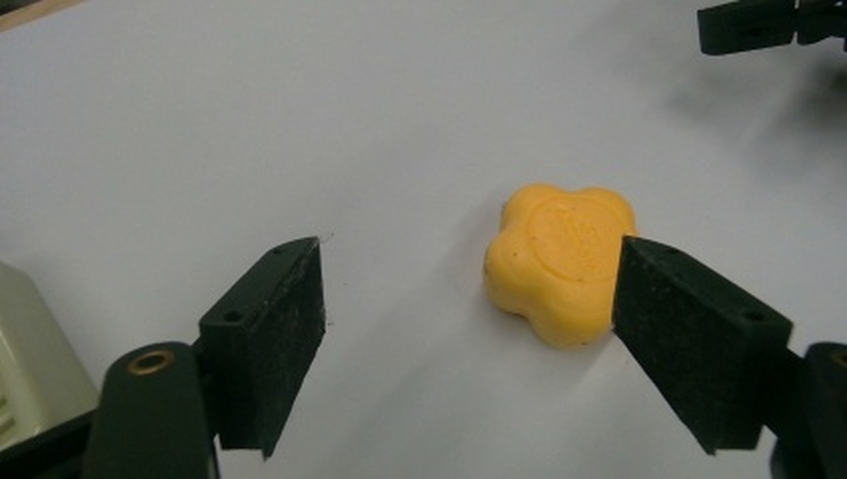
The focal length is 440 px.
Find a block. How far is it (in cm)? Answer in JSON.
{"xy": [562, 262], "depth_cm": 15.2}
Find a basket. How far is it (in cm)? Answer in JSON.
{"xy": [30, 350], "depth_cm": 14.7}
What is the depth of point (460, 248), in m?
0.196
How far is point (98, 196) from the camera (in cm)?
21.3
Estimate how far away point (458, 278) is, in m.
0.187
